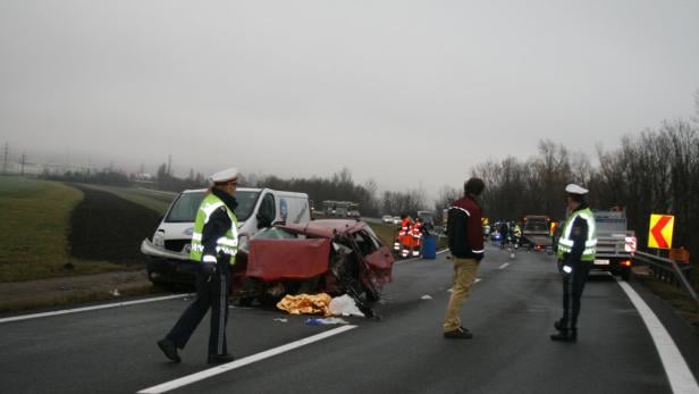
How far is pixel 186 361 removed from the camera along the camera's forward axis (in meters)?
7.30

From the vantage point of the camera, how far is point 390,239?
165 feet

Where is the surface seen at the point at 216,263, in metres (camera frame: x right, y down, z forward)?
(-1.32, 0.66, 7.14)

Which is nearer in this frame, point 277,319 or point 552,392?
point 552,392

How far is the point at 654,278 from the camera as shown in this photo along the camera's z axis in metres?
22.9

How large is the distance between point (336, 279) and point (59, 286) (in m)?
5.54

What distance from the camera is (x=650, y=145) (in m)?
62.2

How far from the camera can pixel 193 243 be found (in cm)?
726

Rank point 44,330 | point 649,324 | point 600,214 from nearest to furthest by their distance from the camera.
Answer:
point 44,330, point 649,324, point 600,214

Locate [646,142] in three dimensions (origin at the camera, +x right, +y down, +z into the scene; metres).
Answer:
(26.07, -4.79, 63.28)

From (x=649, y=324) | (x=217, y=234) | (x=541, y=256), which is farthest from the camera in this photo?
(x=541, y=256)

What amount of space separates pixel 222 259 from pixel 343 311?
411 centimetres

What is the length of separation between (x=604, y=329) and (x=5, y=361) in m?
7.76

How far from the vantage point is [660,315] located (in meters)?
12.2

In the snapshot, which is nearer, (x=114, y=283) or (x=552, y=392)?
(x=552, y=392)

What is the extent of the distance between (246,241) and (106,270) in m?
5.37

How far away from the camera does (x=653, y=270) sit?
2467 centimetres

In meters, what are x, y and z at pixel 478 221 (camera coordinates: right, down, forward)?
(1.66, 0.32, 9.29)

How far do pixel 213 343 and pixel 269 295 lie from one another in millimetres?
4616

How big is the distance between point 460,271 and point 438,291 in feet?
20.4

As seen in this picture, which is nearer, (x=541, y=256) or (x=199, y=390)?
(x=199, y=390)

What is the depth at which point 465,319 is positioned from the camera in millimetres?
11078

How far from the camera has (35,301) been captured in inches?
442
